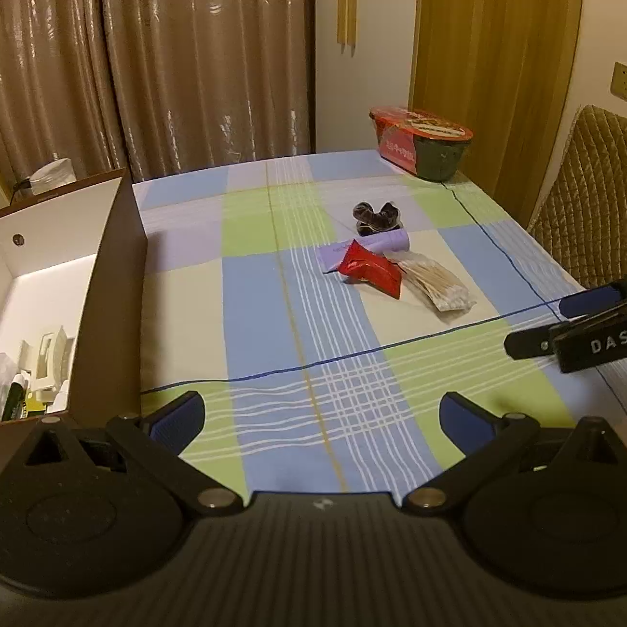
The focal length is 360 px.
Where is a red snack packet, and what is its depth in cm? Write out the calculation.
Location: (360, 264)
Endpoints: (345, 255), (400, 283)
Size in the image = sqrt((400 - 345)**2 + (283 - 255)**2) = 62 px
Real size ~ 6.8 cm
Distance from the camera = focal length * real size / size in the image = 360 * 6.8 / 62 = 39.5 cm
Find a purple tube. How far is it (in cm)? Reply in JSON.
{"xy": [392, 240], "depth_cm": 41.4}
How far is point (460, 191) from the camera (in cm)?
55.7
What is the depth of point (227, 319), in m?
0.361
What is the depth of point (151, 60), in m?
1.048
